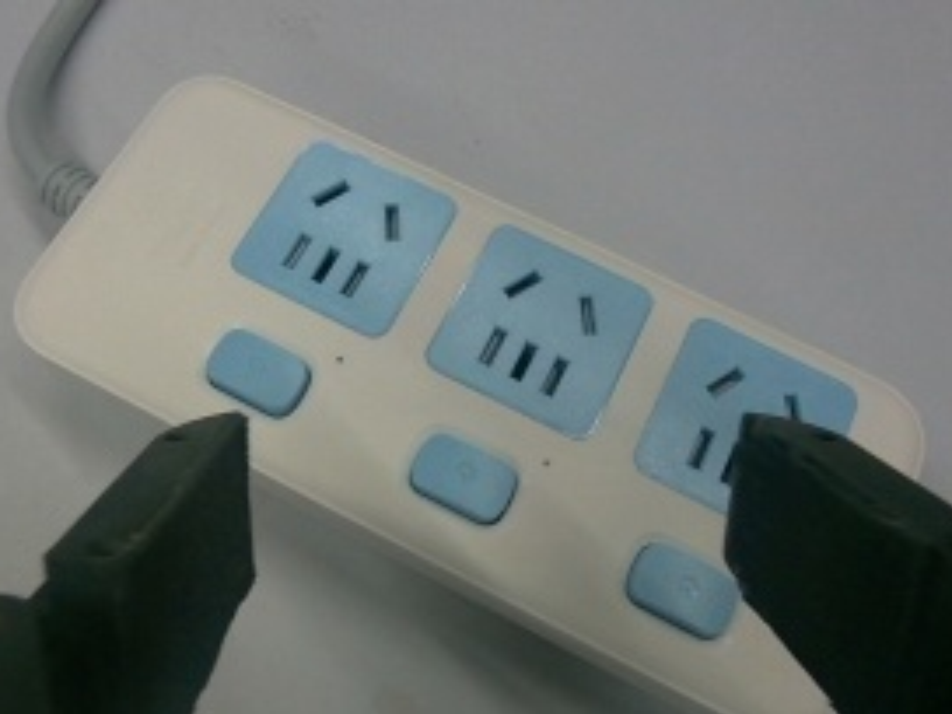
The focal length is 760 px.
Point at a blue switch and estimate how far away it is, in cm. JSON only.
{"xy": [677, 586], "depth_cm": 12.8}
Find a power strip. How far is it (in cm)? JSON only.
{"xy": [491, 390], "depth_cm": 13.9}
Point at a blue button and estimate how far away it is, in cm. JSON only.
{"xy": [463, 477], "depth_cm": 13.3}
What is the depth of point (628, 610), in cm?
12.8
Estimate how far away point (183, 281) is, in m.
0.145
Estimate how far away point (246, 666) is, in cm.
15.2
